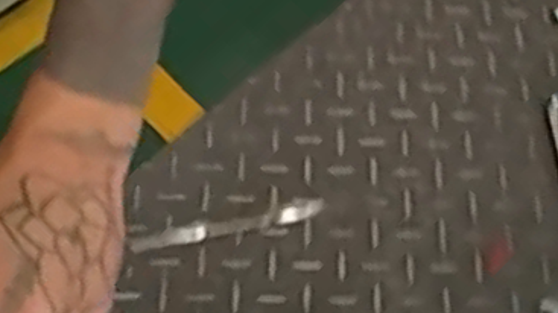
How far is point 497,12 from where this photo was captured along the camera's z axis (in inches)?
35.33

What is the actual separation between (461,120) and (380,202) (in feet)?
0.358

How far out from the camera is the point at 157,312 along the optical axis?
0.741 metres

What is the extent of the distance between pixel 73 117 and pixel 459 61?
51.5 cm

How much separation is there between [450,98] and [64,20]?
49.8 cm

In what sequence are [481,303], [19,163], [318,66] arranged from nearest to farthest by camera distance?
[19,163] < [481,303] < [318,66]

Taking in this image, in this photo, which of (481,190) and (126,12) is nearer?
(126,12)

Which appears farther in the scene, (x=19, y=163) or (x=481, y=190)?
(x=481, y=190)

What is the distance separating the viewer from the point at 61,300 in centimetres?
41.6

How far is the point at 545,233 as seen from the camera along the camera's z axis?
79.8cm

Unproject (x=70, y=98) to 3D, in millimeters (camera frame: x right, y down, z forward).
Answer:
(-92, -26, 427)

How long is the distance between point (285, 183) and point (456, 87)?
0.605ft

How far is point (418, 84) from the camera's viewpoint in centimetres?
86.1

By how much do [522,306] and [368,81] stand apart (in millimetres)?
232

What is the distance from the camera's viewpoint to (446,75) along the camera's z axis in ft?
2.842

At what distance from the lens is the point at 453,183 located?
2.684 feet

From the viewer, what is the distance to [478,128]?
33.12 inches

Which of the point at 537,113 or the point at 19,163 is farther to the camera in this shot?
the point at 537,113

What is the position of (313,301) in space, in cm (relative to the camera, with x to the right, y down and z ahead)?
(2.7, 11.2, 75.7)

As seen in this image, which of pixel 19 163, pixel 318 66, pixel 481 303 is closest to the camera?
pixel 19 163

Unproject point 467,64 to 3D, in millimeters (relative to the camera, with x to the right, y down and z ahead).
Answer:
(171, -83, 872)

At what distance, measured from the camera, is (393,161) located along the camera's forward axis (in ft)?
2.695

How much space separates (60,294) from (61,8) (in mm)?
124
